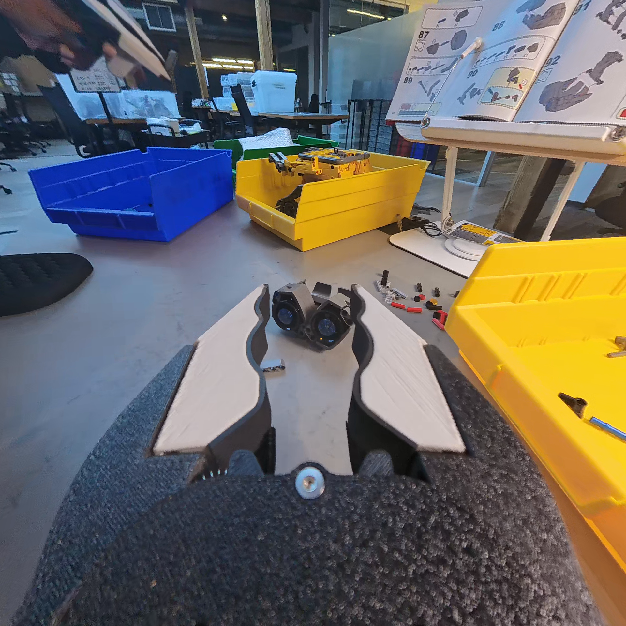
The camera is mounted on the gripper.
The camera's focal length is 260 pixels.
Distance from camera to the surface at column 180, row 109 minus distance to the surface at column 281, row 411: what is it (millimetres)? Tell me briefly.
2182 millimetres, approximately.
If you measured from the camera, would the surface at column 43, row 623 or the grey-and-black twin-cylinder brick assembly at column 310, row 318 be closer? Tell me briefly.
The surface at column 43, row 623.
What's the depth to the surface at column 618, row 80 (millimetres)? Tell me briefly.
229 millimetres from the camera.
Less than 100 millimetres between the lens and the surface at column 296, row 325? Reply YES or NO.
NO
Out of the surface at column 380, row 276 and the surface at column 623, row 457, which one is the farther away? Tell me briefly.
Farther: the surface at column 380, row 276
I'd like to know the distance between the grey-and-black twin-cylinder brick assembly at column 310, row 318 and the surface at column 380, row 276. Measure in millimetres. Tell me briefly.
About 153 millimetres, straight-line.
